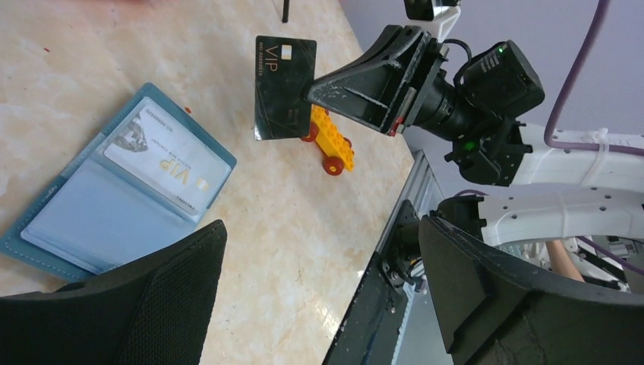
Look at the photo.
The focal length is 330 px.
Query: Moving the white card at pixel (x=155, y=148) which way, left or right, would make it less off-centre in the picture?
Result: right
Query: Of the two ends of the x-interval covering the white card at pixel (x=155, y=148) and the grey credit card at pixel (x=285, y=55), which, right or left, is set by the white card at pixel (x=155, y=148)?
Result: left
